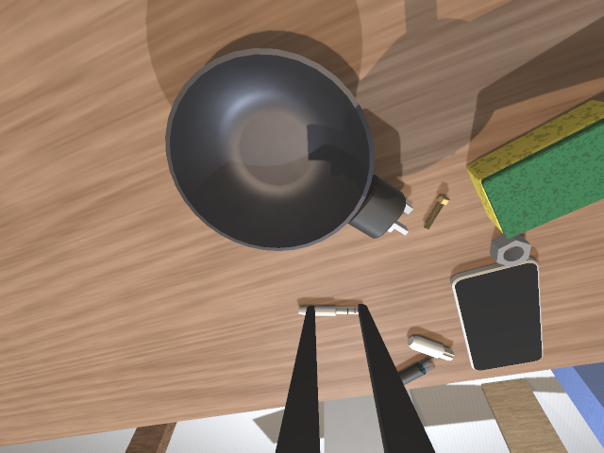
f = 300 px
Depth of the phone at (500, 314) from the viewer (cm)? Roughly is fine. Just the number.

31

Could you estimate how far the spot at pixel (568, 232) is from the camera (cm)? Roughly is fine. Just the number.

26

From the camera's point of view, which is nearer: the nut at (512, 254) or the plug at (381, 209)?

plug

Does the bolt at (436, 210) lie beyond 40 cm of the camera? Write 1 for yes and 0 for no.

0

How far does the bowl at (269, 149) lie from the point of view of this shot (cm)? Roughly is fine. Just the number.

24

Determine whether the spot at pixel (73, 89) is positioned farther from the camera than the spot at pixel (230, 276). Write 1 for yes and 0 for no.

0

